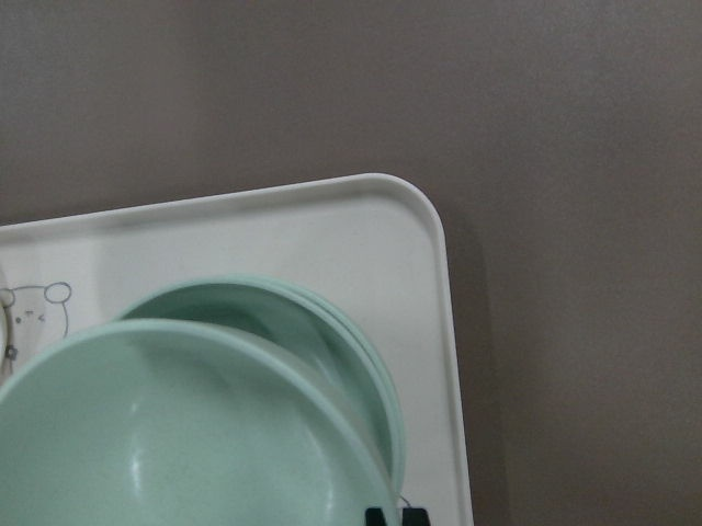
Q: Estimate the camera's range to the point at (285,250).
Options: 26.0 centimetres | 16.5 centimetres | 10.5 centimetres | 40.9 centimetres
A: 26.0 centimetres
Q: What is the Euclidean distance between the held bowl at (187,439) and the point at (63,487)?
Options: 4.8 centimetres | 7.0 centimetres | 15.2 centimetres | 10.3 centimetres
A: 4.8 centimetres
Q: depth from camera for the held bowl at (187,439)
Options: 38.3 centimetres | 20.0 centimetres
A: 20.0 centimetres
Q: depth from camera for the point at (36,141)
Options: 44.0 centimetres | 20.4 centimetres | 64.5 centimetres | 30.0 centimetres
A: 30.0 centimetres
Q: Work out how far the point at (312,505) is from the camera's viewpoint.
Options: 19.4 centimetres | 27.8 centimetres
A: 19.4 centimetres
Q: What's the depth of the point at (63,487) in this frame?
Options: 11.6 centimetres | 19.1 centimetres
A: 19.1 centimetres
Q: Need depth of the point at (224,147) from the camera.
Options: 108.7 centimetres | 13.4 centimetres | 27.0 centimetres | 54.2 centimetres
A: 27.0 centimetres
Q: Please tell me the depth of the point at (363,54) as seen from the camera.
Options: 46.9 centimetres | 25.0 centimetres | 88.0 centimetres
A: 25.0 centimetres
